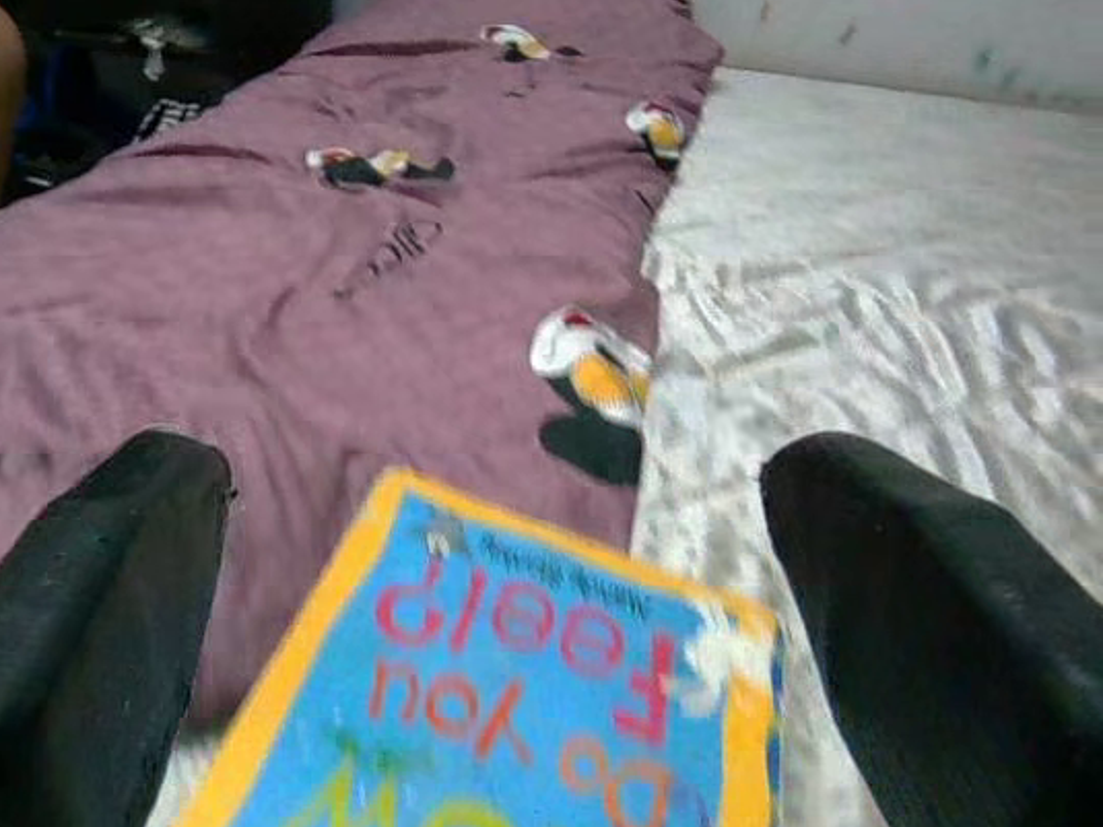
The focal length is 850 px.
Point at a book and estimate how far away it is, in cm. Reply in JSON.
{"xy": [506, 718], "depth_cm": 27.0}
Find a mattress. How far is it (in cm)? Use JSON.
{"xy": [871, 260], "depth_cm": 67.5}
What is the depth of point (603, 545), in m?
0.361
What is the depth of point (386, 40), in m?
1.017
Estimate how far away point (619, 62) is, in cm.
103.0
